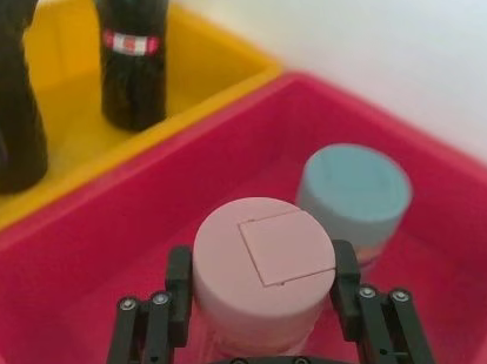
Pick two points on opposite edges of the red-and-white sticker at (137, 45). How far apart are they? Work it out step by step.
Physical size ~ 3.4 cm
Endpoints: (104, 41), (157, 48)
Apparent size = sqrt((157 - 104)**2 + (48 - 41)**2) = 53 px
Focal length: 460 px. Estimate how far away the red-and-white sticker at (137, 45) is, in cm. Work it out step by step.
Depth = focal length * physical size / apparent size = 460 * 3.4 / 53 = 29.5 cm
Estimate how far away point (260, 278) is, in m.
0.140
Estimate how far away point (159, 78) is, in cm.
31.7
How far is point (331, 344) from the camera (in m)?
0.237
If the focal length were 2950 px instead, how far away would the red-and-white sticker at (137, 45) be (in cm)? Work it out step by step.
Depth = focal length * physical size / apparent size = 2950 * 3.4 / 53 = 189.2 cm
